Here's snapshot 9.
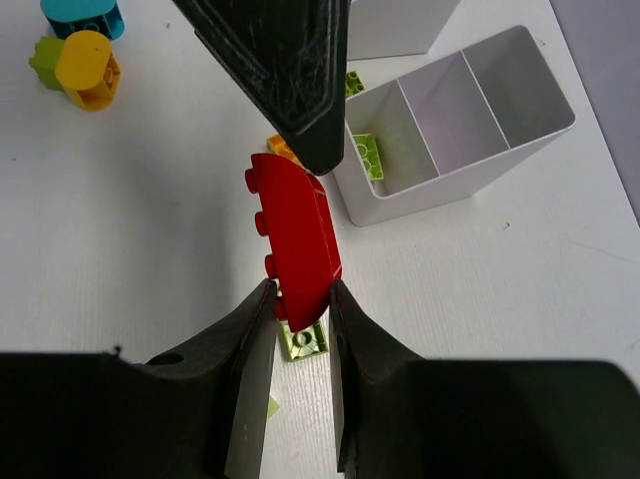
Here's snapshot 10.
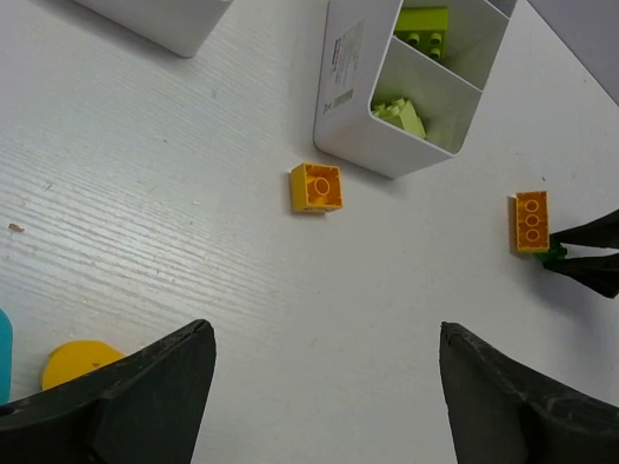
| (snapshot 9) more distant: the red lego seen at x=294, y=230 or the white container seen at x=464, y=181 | white container |
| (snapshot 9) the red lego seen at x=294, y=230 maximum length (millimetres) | 58 |
